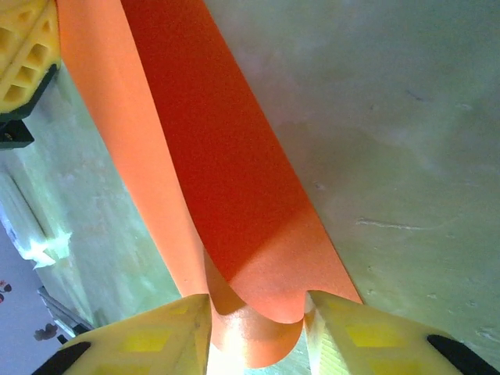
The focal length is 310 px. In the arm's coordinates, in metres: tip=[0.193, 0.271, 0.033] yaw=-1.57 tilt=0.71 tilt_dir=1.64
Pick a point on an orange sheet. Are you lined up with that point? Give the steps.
Orange sheet: at (181, 97)
Spot straight below the gripper: (293, 272)
Error right in the image ≈ -0.045 m
Error up in the image ≈ 0.056 m
Image right, in the arm's axes = (cos(yaw), sin(yaw)) = (cos(-1.57), sin(-1.57)) = (0.001, -1.000)
Image up, in the arm's axes = (-sin(yaw), cos(yaw)) = (1.000, 0.001)
Move = error right * image right + error up * image up = -0.045 * (0.001, -1.000) + 0.056 * (1.000, 0.001) = (0.056, 0.045) m
Target = tip + move = (0.193, 0.271) + (0.056, 0.045) = (0.249, 0.316) m
Distance to move = sqrt(0.056^2 + 0.045^2) = 0.072 m
Lined up (within 0.02 m)? 0.072 >= 0.02, so no
